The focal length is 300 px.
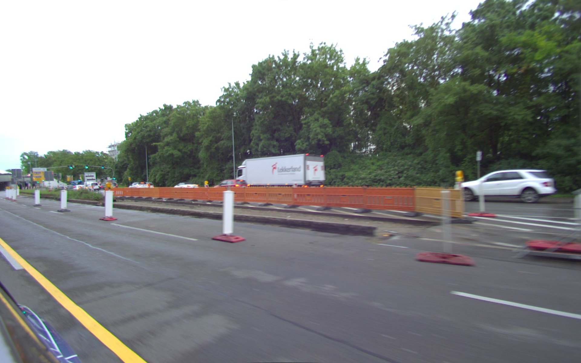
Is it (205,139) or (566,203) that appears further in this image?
(205,139)

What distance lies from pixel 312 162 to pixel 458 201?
15566 mm

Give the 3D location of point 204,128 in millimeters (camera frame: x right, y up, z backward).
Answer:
(-13071, 8143, -48138)

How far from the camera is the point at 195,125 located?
56.4 m

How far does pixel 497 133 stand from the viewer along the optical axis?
22272mm

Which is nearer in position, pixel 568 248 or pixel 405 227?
pixel 568 248

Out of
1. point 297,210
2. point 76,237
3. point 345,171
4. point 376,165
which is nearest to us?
point 76,237

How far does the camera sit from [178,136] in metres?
55.5

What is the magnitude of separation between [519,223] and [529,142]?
1606cm

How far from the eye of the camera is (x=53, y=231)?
10248 mm

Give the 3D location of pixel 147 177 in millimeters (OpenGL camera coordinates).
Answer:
(-31442, 622, -68419)

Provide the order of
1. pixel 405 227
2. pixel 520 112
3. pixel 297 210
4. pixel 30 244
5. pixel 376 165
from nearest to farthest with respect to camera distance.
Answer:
1. pixel 30 244
2. pixel 405 227
3. pixel 297 210
4. pixel 520 112
5. pixel 376 165

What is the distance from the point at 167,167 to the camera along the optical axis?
58.8 m

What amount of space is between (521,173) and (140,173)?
244ft

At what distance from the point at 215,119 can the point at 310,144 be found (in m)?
22.1

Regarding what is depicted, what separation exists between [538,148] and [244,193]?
20.1 m

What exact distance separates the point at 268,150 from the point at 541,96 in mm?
24546

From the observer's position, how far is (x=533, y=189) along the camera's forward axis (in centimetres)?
1568

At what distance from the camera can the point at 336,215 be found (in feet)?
42.5

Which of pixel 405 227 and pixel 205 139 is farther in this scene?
pixel 205 139

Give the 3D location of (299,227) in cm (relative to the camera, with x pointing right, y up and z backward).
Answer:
(48, -157, -1049)

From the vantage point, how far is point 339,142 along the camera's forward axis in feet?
116

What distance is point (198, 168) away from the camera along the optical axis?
56.6m
